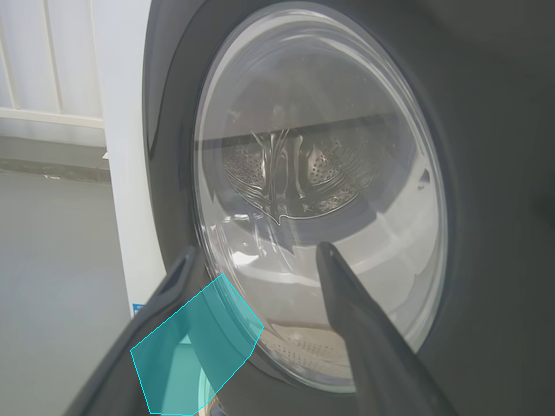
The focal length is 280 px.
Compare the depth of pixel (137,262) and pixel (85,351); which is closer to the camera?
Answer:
pixel (137,262)
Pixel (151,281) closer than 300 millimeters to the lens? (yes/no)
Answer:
No
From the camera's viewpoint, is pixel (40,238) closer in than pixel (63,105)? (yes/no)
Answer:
Yes
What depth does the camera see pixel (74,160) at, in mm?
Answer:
1083
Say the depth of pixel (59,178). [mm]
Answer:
1084
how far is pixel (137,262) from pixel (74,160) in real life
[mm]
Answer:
864
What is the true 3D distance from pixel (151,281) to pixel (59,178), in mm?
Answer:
895
